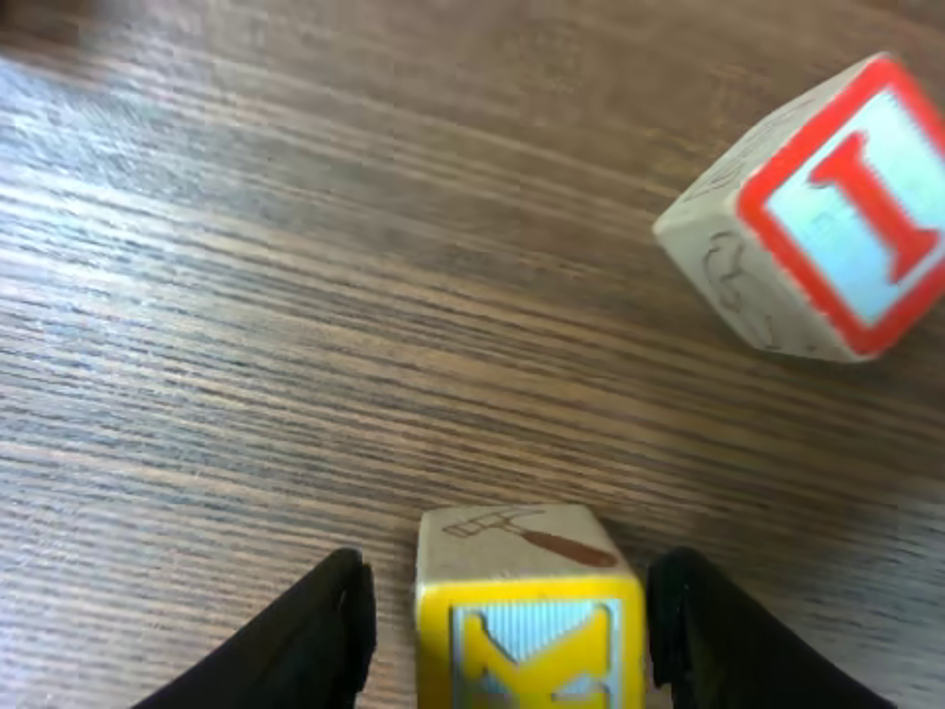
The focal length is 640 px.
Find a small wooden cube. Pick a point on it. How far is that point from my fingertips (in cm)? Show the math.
Where the fingertips would meet: at (515, 582), depth: about 9.5 cm
Small wooden cube: at (530, 607), depth: about 8.0 cm
Ahead = object depth - fingertip depth = 8.0 - 9.5 = -1.5 cm
Right of the fingertips: about 0.2 cm
Down from the fingertips: about -0.2 cm
Distance = sqrt(ahead^2 + right^2 + down^2) = sqrt((-1.5)^2 + 0.2^2 + (-0.2)^2) = 1.5 cm
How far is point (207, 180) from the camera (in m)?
0.102
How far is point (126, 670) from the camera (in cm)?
10.6
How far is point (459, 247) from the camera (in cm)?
10.7
